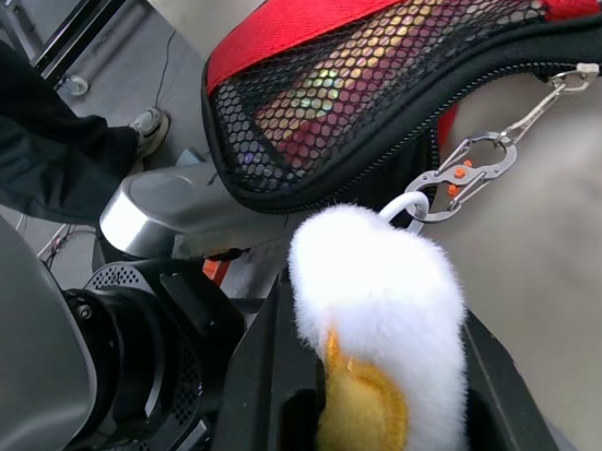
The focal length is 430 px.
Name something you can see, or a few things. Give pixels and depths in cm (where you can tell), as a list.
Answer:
- carabiner (462,166)
- white-yellow ball charm (386,296): 6.4 cm

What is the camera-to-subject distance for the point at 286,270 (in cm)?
8.6

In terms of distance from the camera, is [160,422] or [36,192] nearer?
[160,422]

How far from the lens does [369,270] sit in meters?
0.066

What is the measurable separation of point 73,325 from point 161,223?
0.653 feet

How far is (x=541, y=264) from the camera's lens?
5.78 inches

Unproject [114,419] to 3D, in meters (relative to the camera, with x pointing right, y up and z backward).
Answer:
(-0.076, -0.079, -0.174)

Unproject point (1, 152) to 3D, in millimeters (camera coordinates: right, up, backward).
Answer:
(-562, 137, -815)

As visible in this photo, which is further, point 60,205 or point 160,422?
point 60,205

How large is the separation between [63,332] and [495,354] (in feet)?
0.426

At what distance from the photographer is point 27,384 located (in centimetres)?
12.1

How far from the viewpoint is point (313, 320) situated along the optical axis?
0.068 meters

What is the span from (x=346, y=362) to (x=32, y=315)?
0.115m

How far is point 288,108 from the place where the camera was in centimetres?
14.9

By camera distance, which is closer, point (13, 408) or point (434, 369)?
point (434, 369)

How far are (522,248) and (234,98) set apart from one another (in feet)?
0.392

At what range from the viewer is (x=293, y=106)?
0.484ft

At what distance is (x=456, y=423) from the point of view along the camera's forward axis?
61 mm
